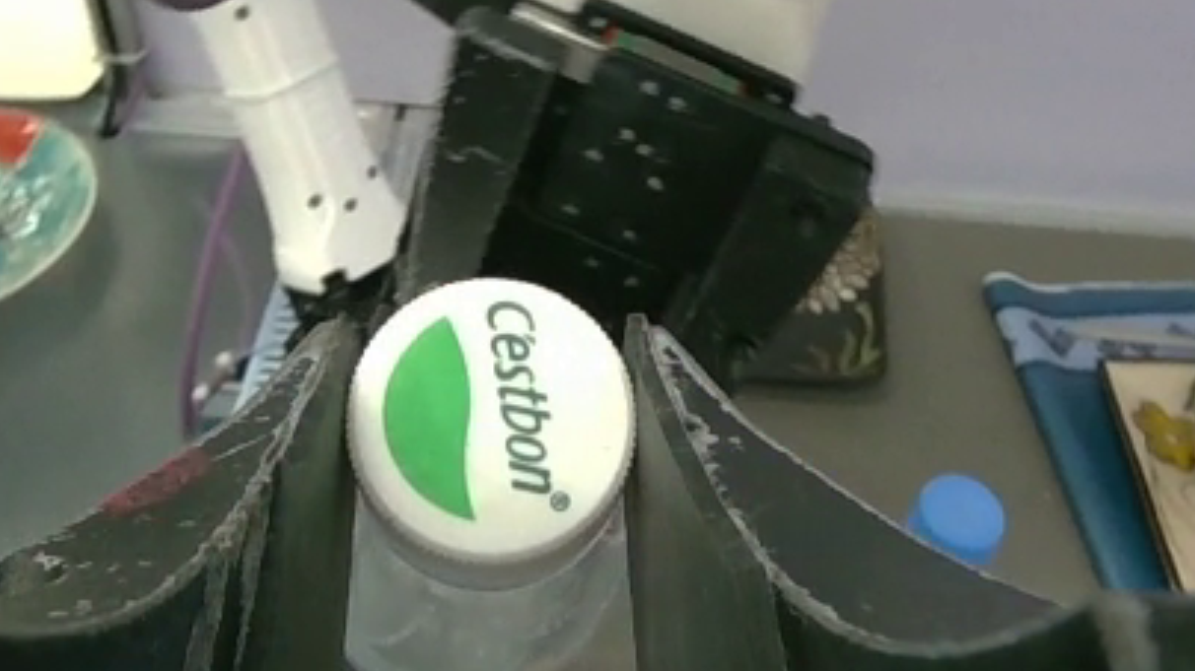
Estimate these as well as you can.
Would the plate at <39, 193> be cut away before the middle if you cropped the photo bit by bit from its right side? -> no
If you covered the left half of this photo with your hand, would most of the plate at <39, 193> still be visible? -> no
